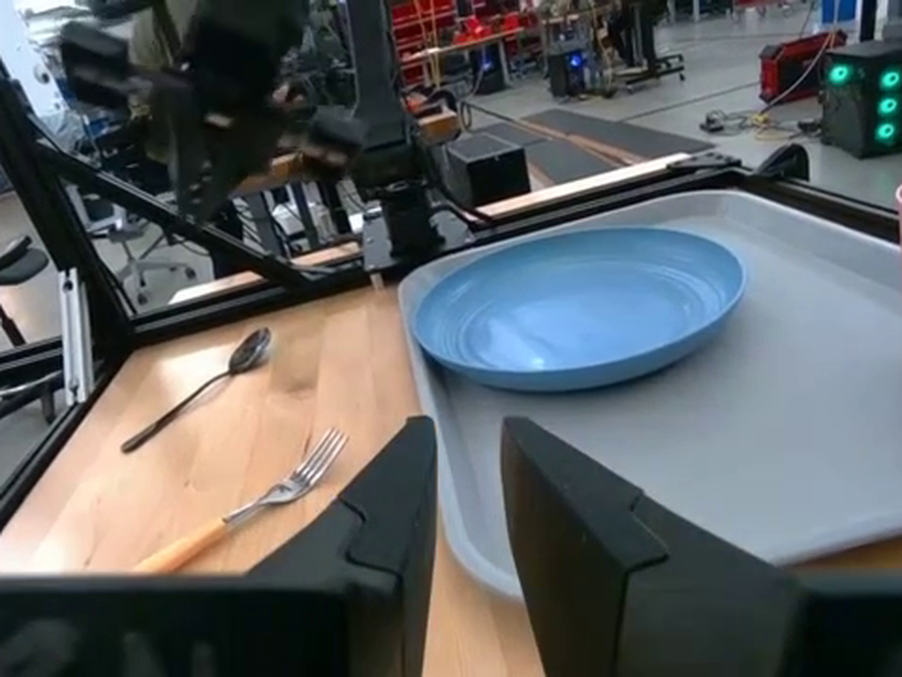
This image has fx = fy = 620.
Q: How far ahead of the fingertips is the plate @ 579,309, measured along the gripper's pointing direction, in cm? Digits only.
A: 39
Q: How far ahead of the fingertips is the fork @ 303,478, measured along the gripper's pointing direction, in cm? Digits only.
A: 25
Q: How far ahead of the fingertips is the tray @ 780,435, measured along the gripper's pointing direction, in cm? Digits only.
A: 20
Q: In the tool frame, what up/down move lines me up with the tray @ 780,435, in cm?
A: down 11
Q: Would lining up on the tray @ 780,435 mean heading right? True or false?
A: True
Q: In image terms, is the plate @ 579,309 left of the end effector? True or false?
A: False
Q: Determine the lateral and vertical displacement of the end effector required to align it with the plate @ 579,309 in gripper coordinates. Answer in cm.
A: right 12 / down 10
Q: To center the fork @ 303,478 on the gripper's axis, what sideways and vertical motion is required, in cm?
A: left 9 / down 17
